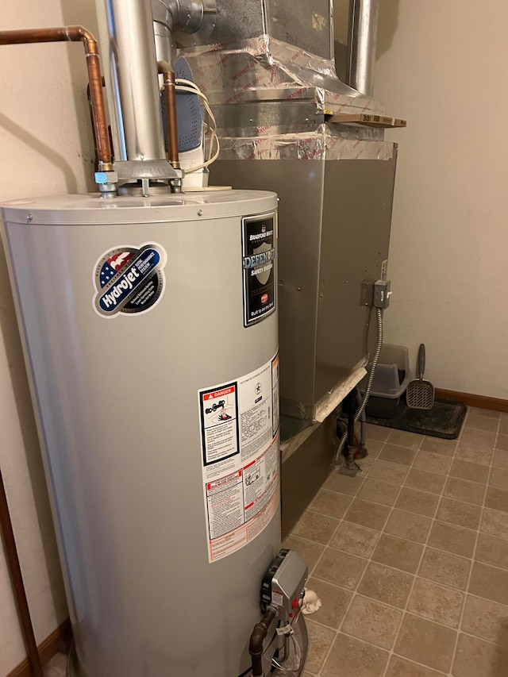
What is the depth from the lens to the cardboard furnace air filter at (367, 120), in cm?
141.8
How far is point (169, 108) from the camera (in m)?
1.10
